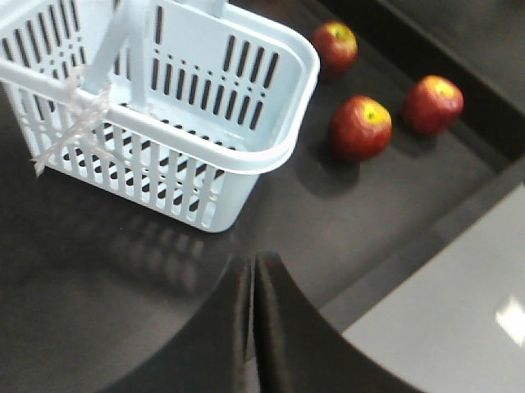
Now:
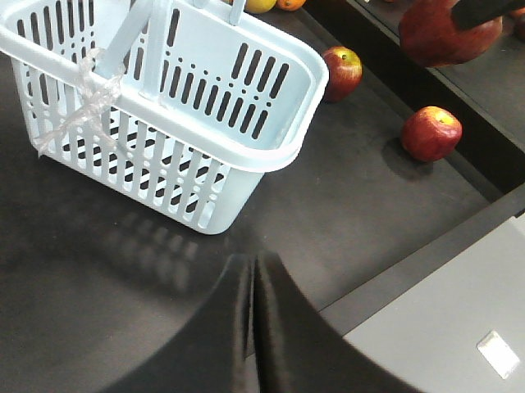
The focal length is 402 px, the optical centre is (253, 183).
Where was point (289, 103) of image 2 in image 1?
[283, 93]
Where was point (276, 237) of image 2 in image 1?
[280, 227]
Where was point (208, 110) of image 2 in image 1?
[204, 104]
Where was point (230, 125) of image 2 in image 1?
[227, 118]
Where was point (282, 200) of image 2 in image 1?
[284, 189]
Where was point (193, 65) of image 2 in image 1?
[183, 62]
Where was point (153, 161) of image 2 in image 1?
[151, 166]
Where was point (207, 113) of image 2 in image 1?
[203, 108]
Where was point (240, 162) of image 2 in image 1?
[235, 166]
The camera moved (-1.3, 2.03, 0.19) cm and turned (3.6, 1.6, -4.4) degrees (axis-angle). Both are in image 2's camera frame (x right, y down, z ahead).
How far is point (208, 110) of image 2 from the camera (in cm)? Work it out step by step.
In image 1: (204, 104)
Lens distortion: small
With the camera's turn undone = (204, 104) rotated by (-3.6, -1.6, 4.4) degrees = (198, 126)
Disparity in y = 126 - 110 = 16 px
Pixels from centre = 126 - 183 = -57 px
Depth = (focal length × move down - pixels from centre × move ahead) / disparity = (402 × 2.03 - (-57) × 0.19) / 16 = (816.06 - (-10.83)) / 16 = 826.89 / 16 = 51.7 cm
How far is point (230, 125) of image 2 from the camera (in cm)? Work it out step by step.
In image 1: (227, 118)
Lens distortion: small
With the camera's turn undone = (227, 118) rotated by (-3.6, -1.6, 4.4) degrees = (220, 141)
Disparity in y = 141 - 125 = 16 px
Pixels from centre = 141 - 183 = -42 px
Depth = (focal length × move down - pixels from centre × move ahead) / disparity = (402 × 2.03 - (-42) × 0.19) / 16 = (816.06 - (-7.98)) / 16 = 824.04 / 16 = 51.5 cm
